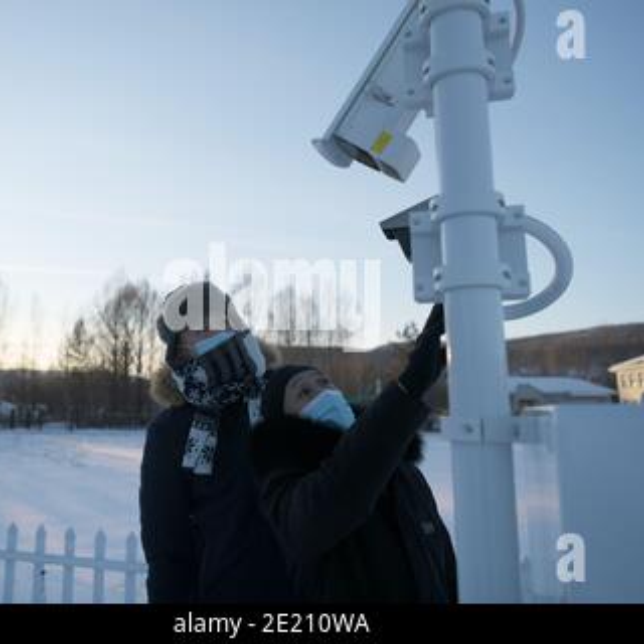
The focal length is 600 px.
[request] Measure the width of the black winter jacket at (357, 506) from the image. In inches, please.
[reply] 20.1in
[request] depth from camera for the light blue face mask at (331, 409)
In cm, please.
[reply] 151.6cm
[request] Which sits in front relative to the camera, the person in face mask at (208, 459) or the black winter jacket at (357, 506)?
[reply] the black winter jacket
